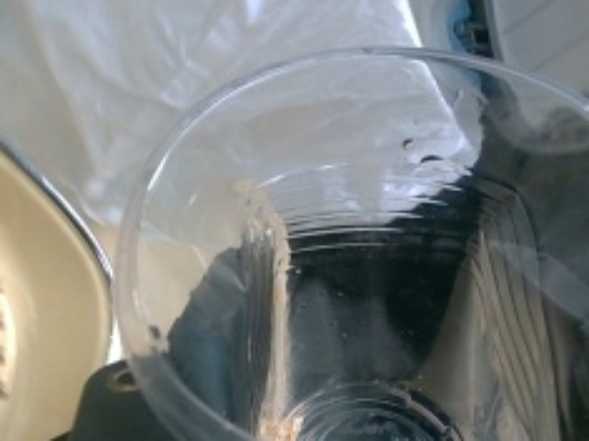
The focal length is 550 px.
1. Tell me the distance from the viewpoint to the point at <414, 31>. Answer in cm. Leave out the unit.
18.0
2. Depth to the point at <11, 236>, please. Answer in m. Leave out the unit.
0.181
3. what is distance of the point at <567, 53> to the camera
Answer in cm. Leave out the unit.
29.1
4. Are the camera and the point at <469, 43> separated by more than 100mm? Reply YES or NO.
YES
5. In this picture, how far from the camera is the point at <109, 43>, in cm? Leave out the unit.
19.7
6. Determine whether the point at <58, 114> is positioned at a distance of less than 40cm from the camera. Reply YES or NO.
YES
